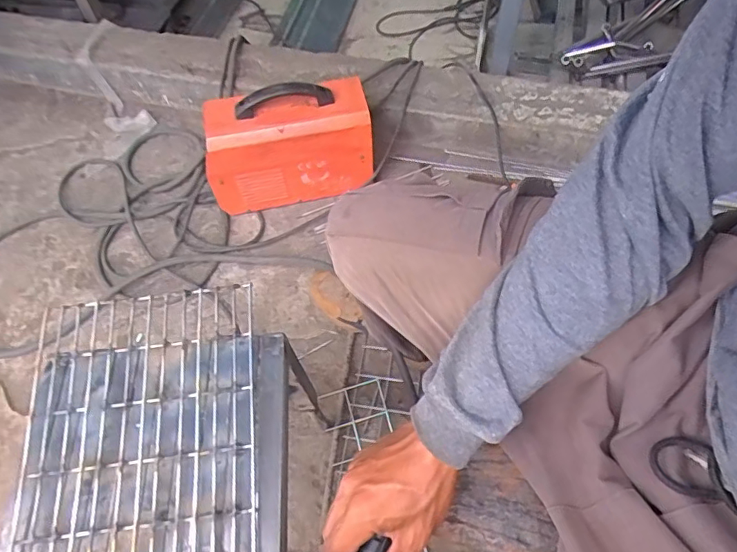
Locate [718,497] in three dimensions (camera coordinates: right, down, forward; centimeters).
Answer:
(23.4, 14.8, 34.6)

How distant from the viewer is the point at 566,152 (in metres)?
1.09

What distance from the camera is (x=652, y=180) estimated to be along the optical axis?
31.1 centimetres

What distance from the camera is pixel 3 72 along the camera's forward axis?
126.5cm

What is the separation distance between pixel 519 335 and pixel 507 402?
0.161 feet

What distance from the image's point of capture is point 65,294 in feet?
3.46

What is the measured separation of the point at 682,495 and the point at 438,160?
0.93 meters

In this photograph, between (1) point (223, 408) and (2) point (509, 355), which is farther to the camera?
(1) point (223, 408)

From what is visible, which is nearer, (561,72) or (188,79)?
(188,79)

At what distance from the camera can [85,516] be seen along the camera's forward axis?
470 mm

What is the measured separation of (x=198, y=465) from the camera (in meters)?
0.48

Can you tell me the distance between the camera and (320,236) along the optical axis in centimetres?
106.7

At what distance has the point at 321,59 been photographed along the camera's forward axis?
1.19 meters

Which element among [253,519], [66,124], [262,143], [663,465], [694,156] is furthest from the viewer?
[66,124]

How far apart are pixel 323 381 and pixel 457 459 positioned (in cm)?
55.5

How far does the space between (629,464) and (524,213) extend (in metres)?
0.21

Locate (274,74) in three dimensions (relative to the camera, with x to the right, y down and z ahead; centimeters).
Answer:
(-21.2, -45.3, 116.6)

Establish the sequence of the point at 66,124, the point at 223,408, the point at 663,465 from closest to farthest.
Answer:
the point at 663,465, the point at 223,408, the point at 66,124

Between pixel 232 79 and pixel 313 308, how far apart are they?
1.883ft

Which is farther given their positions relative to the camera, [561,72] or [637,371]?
[561,72]

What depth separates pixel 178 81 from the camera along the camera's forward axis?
119.2cm

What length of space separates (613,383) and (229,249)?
81.0cm

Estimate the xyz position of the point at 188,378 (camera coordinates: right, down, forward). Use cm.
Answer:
(-18.4, 10.5, 53.1)
